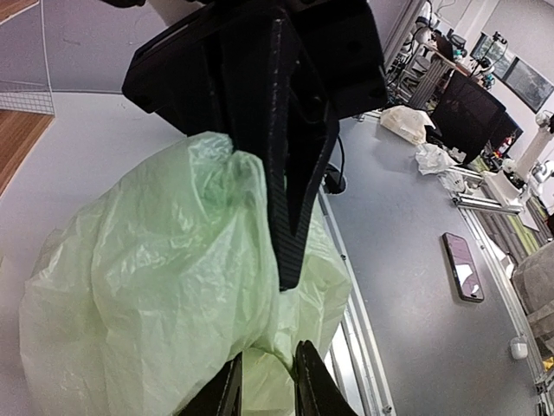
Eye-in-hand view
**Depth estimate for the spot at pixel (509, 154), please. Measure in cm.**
Roughly 340.7 cm.

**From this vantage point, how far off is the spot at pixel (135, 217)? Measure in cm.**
Roughly 7.4 cm.

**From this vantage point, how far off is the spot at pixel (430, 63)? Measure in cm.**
Roughly 249.5 cm.

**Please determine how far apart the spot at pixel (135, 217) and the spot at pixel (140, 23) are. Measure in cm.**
Roughly 62.1 cm.

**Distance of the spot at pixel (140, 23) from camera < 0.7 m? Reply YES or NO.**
YES.

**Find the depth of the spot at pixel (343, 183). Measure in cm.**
Roughly 57.9 cm.

